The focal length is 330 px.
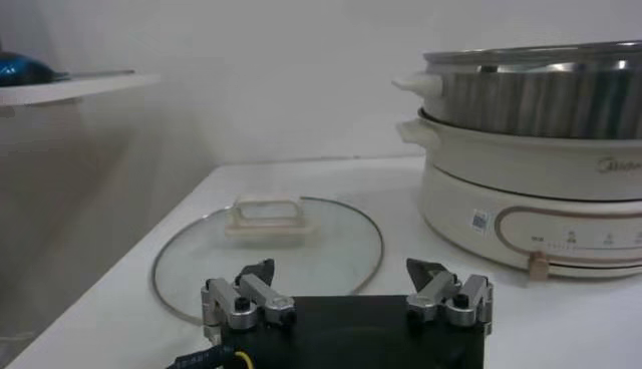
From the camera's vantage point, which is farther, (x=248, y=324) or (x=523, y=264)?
(x=523, y=264)

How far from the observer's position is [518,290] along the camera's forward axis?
1.049ft

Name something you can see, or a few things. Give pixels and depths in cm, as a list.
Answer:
- cover (266, 246): 42.4 cm

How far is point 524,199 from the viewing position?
309mm

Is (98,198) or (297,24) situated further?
(98,198)

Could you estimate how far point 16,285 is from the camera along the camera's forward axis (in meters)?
0.892

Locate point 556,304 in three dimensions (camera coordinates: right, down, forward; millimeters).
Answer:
(216, 105, 301)

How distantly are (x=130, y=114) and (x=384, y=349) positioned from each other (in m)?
0.780

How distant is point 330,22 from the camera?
0.656 m

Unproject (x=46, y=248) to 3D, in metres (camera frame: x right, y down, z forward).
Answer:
(-0.712, 0.151, 0.850)

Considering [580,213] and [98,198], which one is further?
[98,198]

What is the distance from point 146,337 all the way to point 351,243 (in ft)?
0.789

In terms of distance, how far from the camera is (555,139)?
0.896 ft

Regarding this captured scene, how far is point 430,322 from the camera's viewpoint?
15.2 centimetres

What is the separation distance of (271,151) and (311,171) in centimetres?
12.6

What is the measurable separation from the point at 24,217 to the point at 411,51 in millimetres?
1000

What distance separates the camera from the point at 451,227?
37.9 cm

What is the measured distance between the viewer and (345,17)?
25.68 inches
